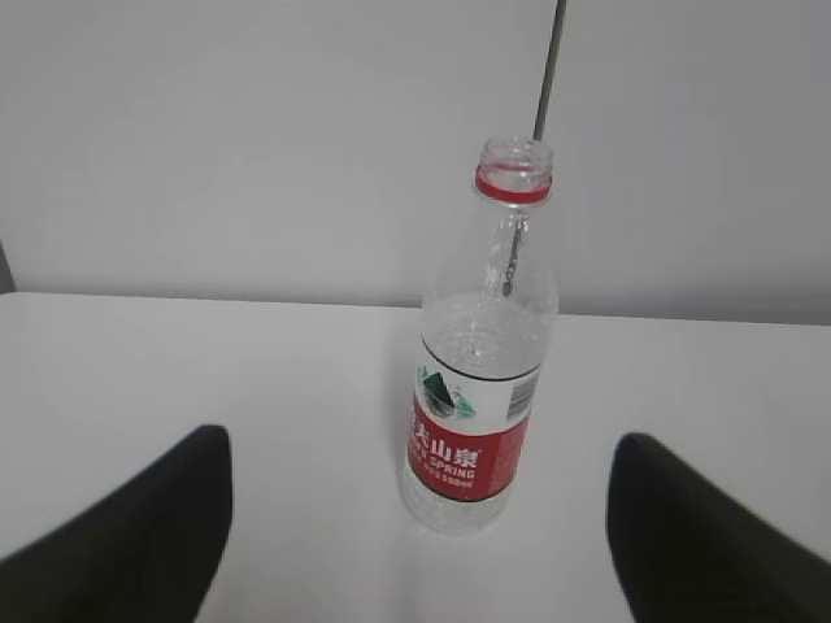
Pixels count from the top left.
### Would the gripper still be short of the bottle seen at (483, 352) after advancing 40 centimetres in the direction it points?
Nope.

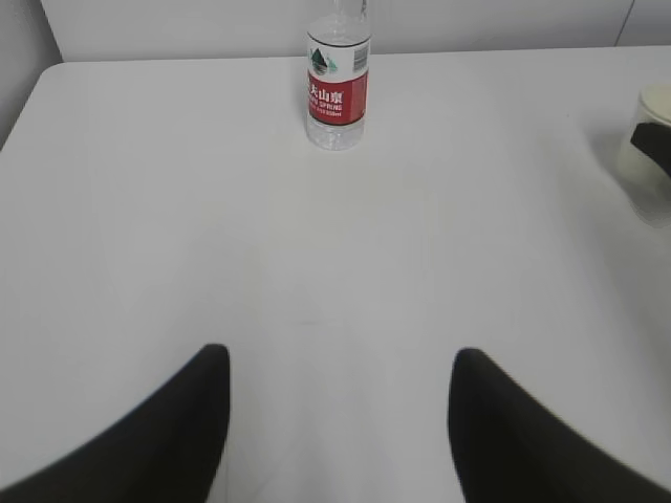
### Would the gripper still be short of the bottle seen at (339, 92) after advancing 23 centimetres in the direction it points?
Yep.

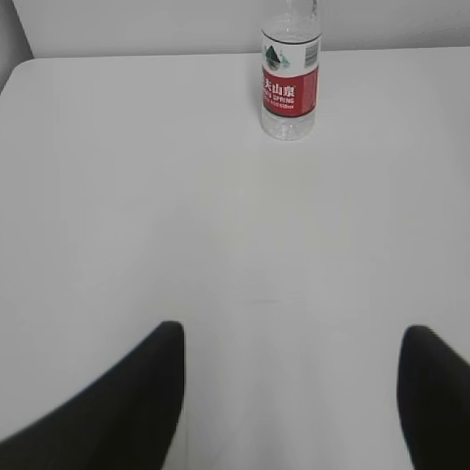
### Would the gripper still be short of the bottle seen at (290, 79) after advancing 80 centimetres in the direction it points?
Nope.

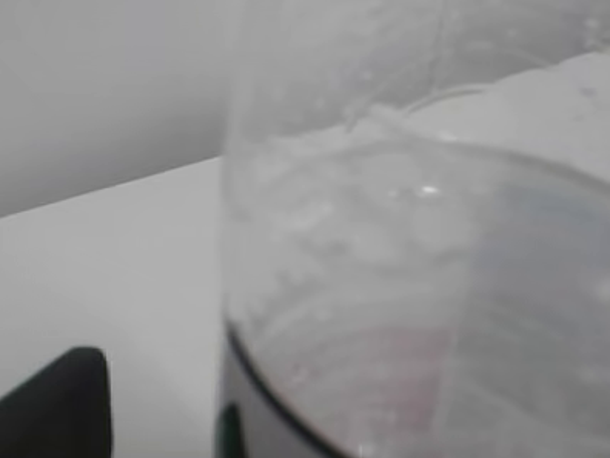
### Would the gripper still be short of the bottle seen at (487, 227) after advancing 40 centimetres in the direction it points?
Nope.

